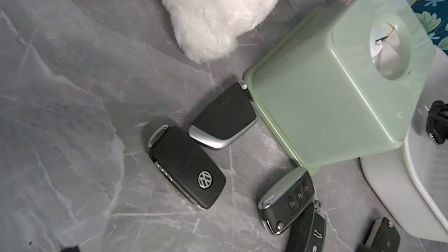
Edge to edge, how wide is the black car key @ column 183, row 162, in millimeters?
34 mm
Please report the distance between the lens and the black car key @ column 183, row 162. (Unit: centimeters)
21.3 cm
